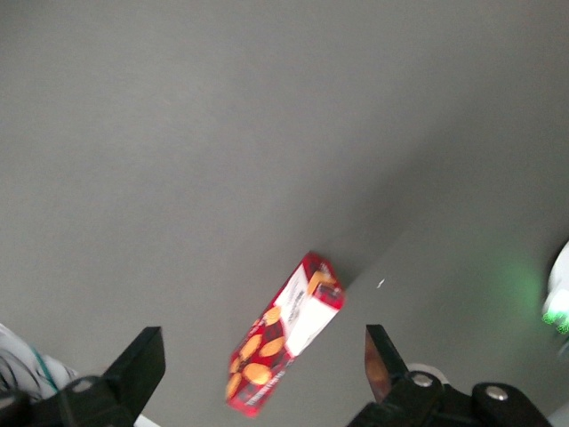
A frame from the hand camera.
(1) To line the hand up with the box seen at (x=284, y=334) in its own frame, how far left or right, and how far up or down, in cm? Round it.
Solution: right by 1 and down by 14
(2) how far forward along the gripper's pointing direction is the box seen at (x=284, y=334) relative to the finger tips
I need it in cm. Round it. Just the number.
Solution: 26
